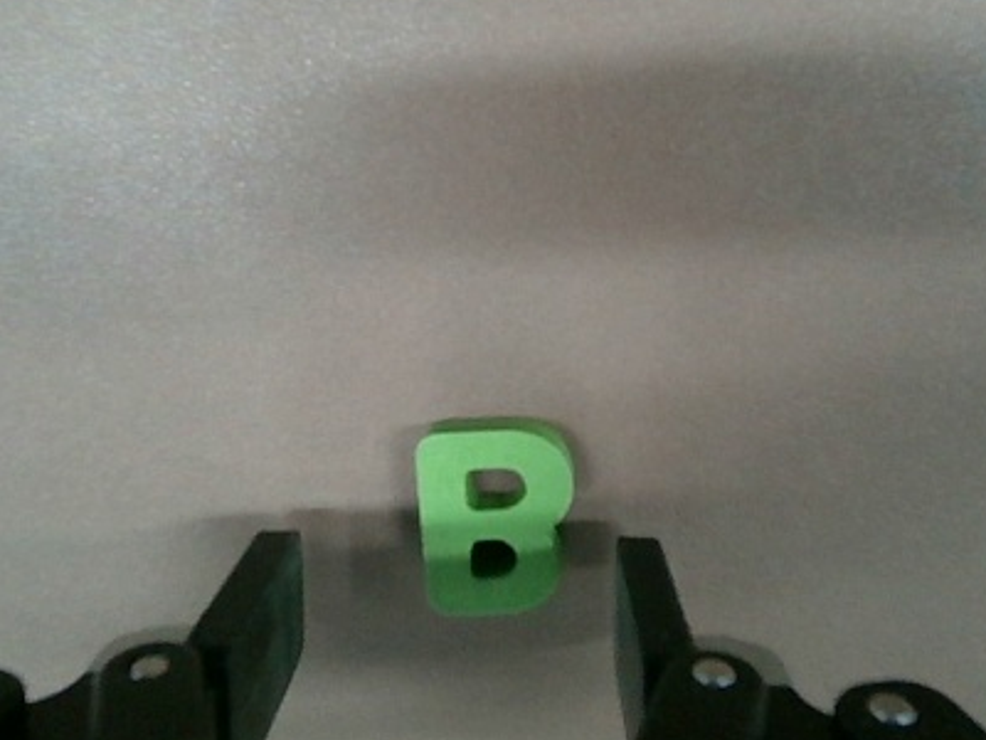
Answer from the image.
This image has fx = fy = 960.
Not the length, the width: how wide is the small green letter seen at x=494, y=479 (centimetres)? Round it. 2 centimetres
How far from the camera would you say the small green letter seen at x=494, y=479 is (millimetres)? 160 millimetres
